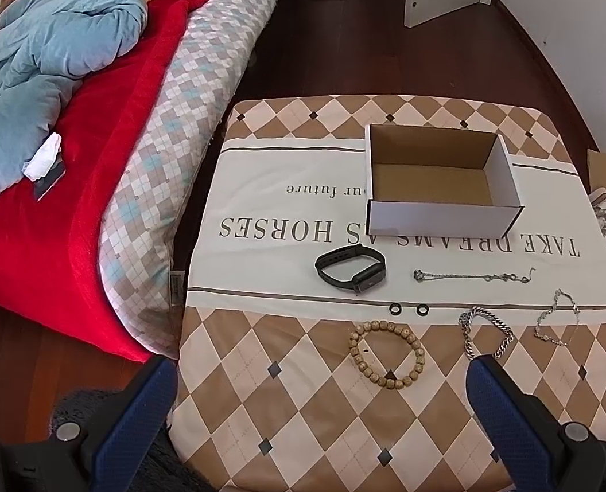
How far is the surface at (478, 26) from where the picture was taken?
1509 millimeters
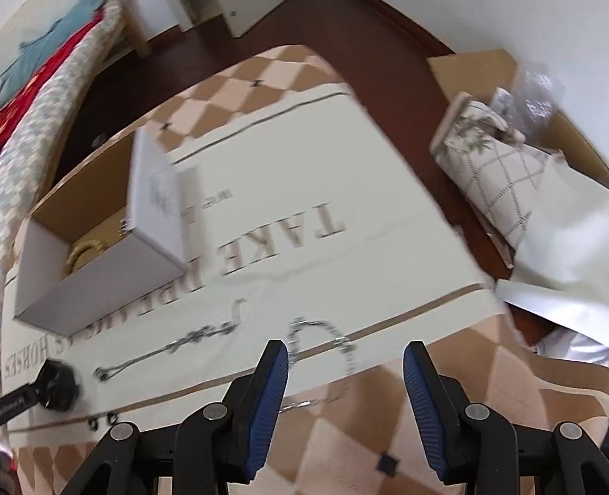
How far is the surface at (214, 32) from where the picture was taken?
1531 millimeters
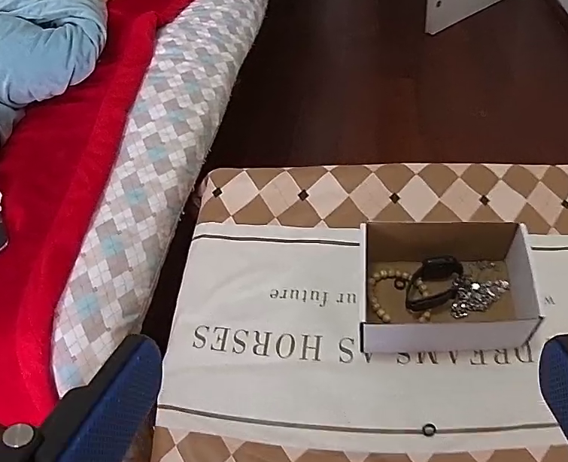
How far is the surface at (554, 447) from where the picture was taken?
371 millimeters
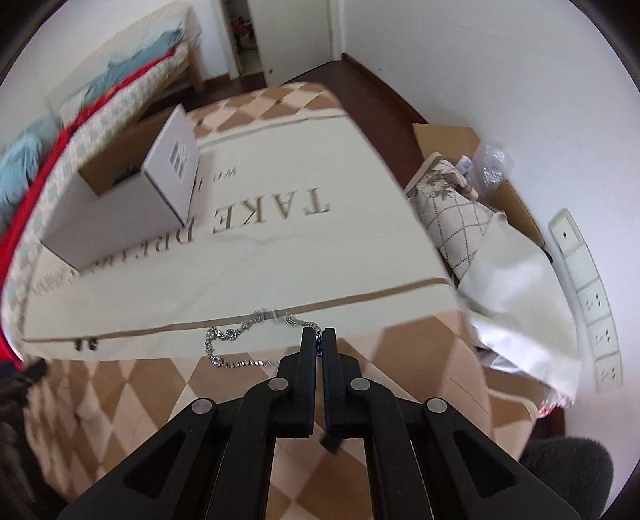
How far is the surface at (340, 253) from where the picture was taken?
174 millimeters
